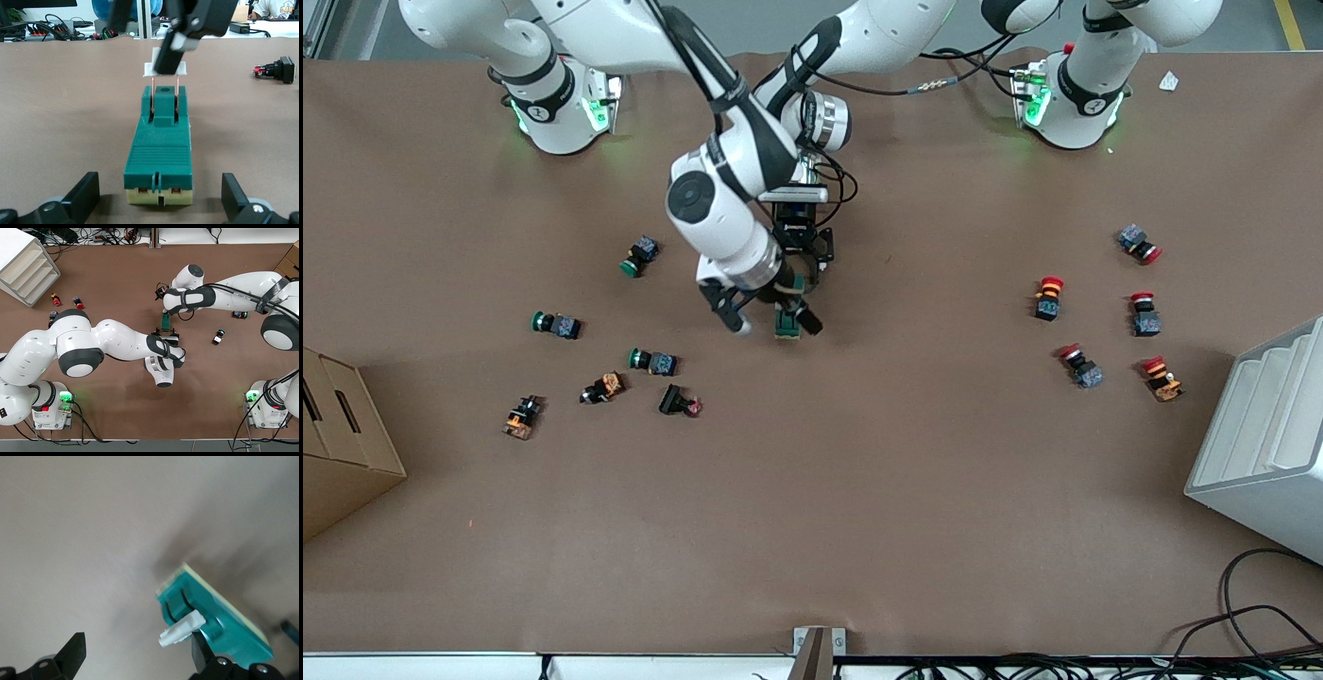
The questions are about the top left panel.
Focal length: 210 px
How wide should I open the fingers to get around the dark-green oblong load switch seen at <159, 151>?
(A) 7.4 cm
(B) 1.4 cm
(C) 2.5 cm
(D) 4.3 cm
(D) 4.3 cm
Looking at this photo, what's the depth of the dark-green oblong load switch seen at <159, 151>?
(A) 6.8 cm
(B) 14.5 cm
(B) 14.5 cm
